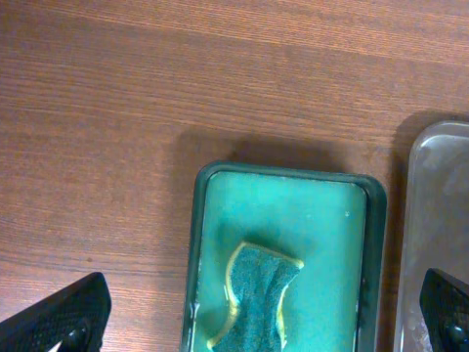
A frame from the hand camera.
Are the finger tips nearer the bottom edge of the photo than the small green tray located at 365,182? yes
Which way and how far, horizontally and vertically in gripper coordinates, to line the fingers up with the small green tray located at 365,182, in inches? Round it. right: 4 in and down: 3 in
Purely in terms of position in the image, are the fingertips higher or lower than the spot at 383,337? higher
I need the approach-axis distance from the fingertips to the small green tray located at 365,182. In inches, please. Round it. 9 in
